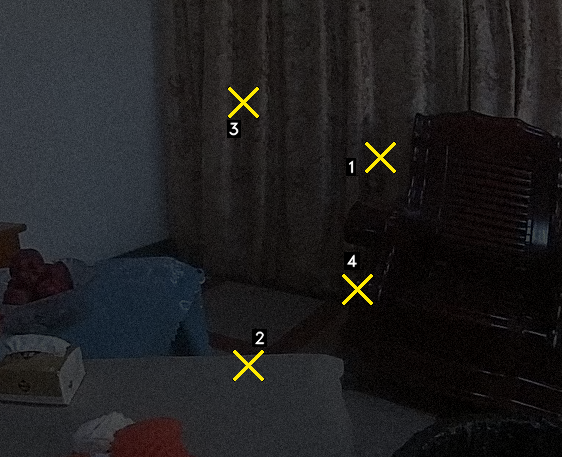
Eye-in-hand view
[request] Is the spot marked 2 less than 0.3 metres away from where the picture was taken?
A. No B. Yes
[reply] A
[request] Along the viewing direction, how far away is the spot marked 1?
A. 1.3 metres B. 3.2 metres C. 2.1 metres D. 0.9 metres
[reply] C
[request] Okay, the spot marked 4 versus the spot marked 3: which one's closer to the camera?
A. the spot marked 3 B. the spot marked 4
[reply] B
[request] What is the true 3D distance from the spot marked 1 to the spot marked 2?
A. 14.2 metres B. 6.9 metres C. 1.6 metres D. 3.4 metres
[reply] C
